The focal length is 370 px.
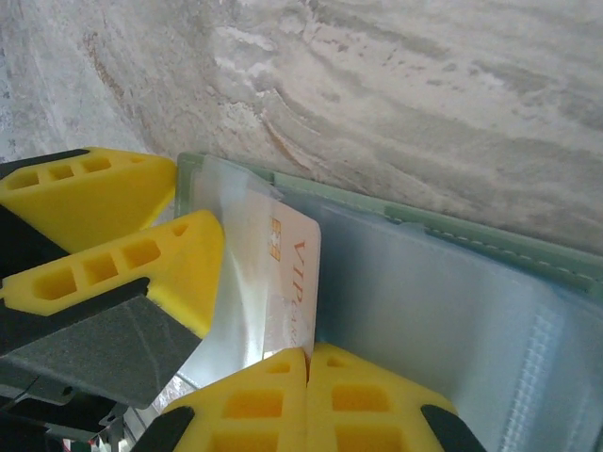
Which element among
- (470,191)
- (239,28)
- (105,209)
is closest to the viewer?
(470,191)

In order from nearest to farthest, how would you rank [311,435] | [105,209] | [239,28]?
[311,435] < [239,28] < [105,209]

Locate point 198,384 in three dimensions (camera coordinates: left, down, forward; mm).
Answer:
(48, 73, 168)

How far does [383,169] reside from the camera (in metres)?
0.091

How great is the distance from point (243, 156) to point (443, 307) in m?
0.086

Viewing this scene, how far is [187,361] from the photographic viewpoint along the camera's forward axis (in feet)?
0.546

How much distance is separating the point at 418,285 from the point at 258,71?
0.085m

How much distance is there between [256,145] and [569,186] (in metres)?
0.089

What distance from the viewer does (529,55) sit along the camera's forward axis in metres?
0.066

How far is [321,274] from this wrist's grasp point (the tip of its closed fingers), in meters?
0.023

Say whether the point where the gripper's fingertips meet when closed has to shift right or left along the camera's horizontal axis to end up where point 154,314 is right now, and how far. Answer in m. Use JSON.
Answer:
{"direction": "left", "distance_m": 0.044}

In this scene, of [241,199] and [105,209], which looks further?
[105,209]

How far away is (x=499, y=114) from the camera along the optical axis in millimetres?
71

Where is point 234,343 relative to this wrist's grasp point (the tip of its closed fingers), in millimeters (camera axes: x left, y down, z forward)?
(26, 6, 38)

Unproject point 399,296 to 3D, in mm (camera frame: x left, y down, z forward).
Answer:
(-21, 15, 81)

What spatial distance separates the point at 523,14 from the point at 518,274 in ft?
0.154

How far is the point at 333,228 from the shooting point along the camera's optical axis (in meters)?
0.095

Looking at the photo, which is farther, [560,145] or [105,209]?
[105,209]

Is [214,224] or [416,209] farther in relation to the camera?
[214,224]

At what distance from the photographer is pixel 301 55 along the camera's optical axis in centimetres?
10.4

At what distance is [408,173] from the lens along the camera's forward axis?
0.086 m

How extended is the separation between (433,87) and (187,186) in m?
0.110

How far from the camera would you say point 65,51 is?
0.263m

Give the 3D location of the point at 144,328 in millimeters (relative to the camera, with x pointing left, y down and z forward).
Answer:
(46, 30, 107)

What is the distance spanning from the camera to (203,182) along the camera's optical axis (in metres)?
0.145

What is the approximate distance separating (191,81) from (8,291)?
9.8 centimetres

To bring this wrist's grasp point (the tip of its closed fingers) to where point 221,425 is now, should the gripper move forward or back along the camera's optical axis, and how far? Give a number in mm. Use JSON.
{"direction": "back", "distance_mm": 34}
